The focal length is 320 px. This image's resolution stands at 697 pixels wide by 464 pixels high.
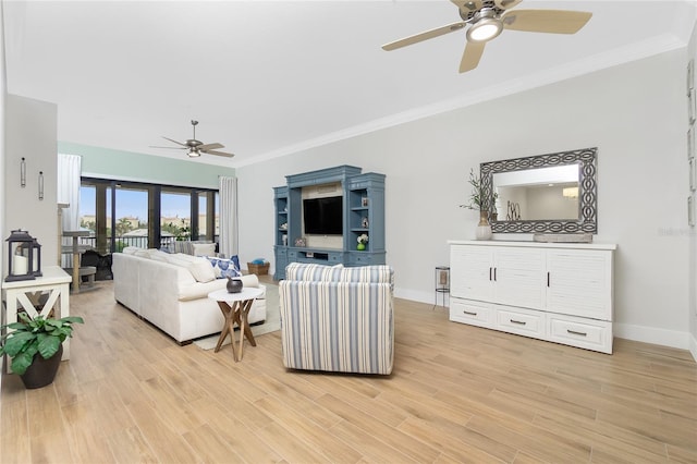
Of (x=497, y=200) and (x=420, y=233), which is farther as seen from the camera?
(x=420, y=233)

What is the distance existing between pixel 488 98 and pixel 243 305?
3.79 metres

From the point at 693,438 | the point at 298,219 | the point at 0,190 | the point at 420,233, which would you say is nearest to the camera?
the point at 693,438

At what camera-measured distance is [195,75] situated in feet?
11.8

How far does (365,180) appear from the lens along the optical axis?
16.7 ft

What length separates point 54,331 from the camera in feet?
7.67

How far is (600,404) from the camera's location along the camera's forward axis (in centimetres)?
206

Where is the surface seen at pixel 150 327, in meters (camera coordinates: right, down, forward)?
(-2.26, 1.09, 3.63)

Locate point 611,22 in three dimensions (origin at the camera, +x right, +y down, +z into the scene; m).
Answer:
(2.27, -1.81, 2.74)

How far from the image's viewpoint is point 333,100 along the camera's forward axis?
14.4 feet

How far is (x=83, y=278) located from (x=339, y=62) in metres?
6.95

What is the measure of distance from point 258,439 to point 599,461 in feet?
5.70

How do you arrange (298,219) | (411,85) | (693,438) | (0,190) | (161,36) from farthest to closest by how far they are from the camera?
(298,219) → (411,85) → (161,36) → (0,190) → (693,438)

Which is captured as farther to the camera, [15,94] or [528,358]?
[15,94]

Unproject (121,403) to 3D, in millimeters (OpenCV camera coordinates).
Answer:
(-1480, 1118, 2074)

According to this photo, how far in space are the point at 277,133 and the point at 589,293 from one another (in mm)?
5206

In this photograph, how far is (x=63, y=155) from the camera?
19.9 ft

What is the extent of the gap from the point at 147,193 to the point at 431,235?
6496 millimetres

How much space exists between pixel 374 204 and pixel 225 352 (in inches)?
120

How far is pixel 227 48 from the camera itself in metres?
3.06

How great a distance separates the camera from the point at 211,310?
10.8 ft

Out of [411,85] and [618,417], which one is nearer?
[618,417]

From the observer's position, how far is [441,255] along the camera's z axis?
4.50 m
